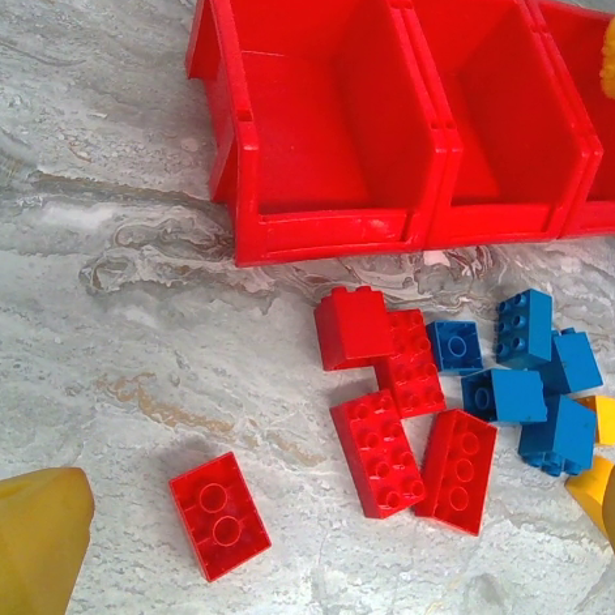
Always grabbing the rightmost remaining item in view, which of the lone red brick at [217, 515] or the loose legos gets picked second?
The lone red brick

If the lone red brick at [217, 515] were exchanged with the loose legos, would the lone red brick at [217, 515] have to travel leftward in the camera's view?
No

